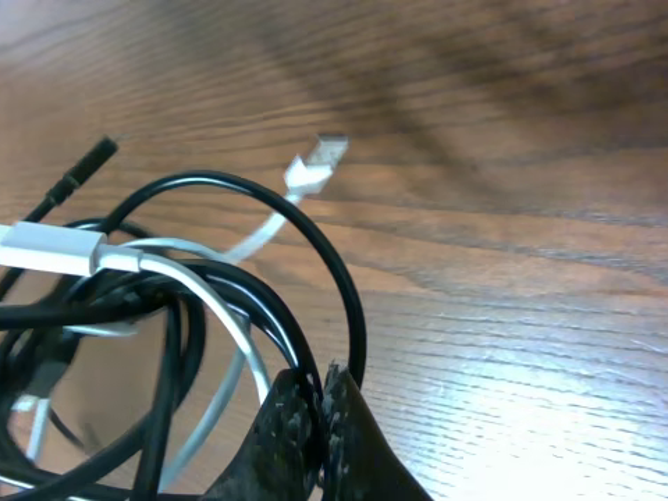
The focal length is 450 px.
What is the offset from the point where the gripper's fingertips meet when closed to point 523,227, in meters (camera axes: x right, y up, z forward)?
(0.077, 0.043, 0.078)

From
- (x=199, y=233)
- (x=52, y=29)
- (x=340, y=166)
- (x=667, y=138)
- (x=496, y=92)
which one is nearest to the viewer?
(x=667, y=138)

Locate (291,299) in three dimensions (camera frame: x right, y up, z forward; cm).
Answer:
(-2.3, -2.6, 24.1)

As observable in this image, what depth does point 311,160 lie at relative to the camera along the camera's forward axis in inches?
8.91

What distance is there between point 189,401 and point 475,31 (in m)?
0.271

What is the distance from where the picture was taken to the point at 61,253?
0.099 metres

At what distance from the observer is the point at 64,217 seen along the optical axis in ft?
1.273

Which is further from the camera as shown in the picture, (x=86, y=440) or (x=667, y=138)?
(x=86, y=440)

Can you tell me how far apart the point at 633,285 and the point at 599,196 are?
31mm

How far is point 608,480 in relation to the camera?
0.164 metres

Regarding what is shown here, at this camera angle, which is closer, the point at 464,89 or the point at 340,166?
the point at 464,89

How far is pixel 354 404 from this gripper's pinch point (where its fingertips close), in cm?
2.4

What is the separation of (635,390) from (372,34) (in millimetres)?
172

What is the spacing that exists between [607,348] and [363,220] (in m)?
0.106

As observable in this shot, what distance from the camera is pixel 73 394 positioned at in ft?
1.337

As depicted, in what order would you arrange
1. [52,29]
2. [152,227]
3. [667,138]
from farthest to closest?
1. [52,29]
2. [152,227]
3. [667,138]

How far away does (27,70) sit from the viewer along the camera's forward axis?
1.346ft

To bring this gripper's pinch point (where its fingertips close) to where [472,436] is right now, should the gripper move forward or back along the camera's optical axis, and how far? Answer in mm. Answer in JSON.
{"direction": "forward", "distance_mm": 96}

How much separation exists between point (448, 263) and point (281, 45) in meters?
0.140

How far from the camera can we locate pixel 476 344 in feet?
0.613

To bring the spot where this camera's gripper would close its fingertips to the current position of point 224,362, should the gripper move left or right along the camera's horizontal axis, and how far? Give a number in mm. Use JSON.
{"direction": "left", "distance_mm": 61}

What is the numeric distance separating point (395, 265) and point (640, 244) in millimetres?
89

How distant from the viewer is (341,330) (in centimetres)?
22.4

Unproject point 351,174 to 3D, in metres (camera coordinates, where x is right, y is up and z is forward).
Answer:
(0.008, 0.036, 0.214)

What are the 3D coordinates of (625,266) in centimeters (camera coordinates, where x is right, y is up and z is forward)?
(9.7, -0.5, 15.6)

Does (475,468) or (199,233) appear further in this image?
(199,233)

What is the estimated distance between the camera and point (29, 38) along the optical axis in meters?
0.401
